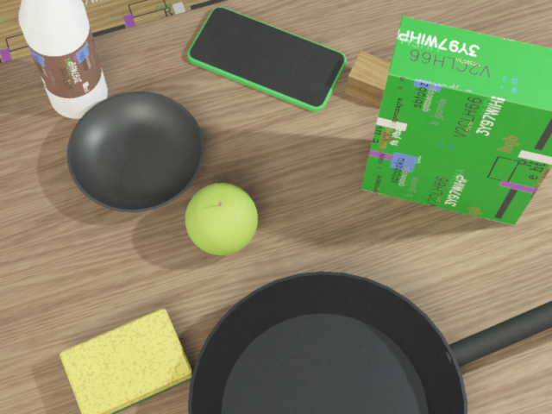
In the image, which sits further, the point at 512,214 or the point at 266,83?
the point at 266,83

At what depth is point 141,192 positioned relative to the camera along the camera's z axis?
920 mm

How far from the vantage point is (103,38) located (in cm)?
99.9

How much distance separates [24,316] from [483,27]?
1.864ft

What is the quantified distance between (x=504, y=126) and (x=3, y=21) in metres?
1.360

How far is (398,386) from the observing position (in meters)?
0.845

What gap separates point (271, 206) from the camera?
0.921m

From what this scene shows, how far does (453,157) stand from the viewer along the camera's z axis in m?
0.827

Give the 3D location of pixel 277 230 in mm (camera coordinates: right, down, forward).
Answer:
(1, 23, 910)

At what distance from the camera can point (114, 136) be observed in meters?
0.945

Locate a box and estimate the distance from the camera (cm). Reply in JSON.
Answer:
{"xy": [463, 122], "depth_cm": 77.0}

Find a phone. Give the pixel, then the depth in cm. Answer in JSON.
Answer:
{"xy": [267, 59], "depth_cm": 98.2}

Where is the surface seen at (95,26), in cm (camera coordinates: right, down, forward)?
(-36.2, -36.2, 186.4)

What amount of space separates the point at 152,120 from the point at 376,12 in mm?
276

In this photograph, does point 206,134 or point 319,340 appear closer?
point 319,340

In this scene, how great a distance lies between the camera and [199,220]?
852 millimetres

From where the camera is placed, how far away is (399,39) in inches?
29.48

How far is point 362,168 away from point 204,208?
0.181 metres

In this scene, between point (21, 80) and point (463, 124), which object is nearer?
point (463, 124)
